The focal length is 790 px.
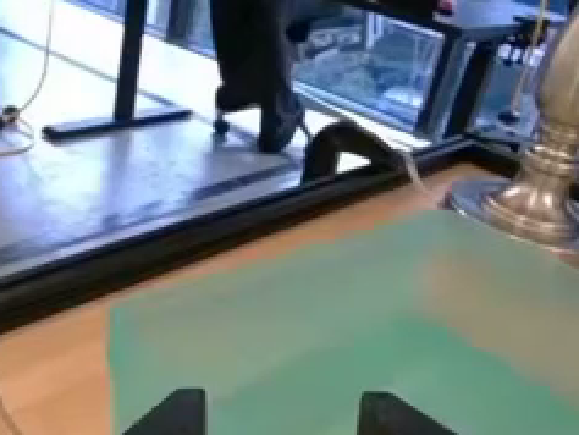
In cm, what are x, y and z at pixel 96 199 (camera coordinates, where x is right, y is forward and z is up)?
(-62.8, 252.6, 5.8)

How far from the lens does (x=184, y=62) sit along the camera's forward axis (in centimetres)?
384.8

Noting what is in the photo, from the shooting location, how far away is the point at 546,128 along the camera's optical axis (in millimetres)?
575

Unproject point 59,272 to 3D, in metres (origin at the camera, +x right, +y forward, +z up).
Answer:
(-0.126, 0.421, -0.030)

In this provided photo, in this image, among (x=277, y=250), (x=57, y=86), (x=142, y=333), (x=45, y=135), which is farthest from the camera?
(x=57, y=86)

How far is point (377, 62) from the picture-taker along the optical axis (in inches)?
135.81

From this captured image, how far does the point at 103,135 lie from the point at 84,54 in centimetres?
97.4

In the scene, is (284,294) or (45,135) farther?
(45,135)

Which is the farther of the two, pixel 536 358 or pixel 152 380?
pixel 536 358

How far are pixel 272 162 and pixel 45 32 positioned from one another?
1.647 metres

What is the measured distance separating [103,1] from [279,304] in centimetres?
404.9

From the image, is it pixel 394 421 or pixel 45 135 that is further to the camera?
pixel 45 135

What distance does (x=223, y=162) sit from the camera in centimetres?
308.4

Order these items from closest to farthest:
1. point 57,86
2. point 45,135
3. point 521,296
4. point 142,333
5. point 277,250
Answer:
point 142,333 → point 521,296 → point 277,250 → point 45,135 → point 57,86

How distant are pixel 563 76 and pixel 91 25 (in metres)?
3.777

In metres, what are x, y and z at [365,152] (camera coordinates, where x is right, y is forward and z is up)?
(0.062, 0.688, 0.053)

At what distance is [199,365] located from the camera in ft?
1.261

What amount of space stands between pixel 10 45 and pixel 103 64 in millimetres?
513

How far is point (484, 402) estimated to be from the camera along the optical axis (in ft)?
1.395

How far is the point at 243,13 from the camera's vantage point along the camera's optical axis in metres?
3.024

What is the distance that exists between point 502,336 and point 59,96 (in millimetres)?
3089

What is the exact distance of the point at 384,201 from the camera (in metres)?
0.650

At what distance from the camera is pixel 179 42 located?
399.8 cm
